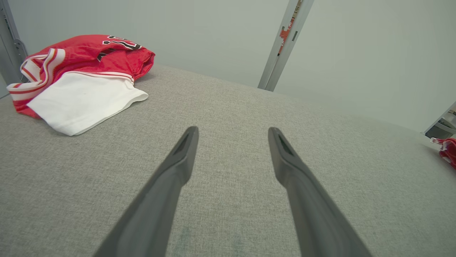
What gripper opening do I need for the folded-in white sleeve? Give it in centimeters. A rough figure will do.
roughly 12 centimeters
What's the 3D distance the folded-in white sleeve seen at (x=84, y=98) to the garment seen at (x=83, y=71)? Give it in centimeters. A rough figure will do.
About 6 centimeters apart.
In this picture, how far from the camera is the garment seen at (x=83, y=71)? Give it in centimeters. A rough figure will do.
Its depth is about 26 centimeters.
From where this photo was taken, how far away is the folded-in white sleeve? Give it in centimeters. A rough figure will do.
23 centimeters, roughly.
